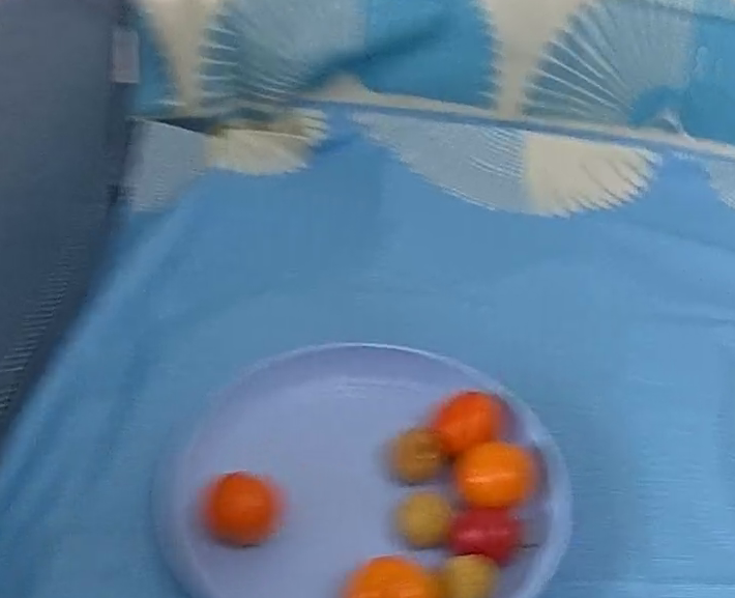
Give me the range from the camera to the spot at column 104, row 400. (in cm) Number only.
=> 42.5
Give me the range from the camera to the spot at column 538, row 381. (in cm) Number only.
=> 44.7
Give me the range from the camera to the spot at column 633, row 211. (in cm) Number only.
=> 59.4
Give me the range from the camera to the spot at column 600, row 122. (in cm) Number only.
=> 66.8
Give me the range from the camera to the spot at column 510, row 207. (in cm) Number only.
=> 58.8
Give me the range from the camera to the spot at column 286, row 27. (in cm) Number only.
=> 62.0
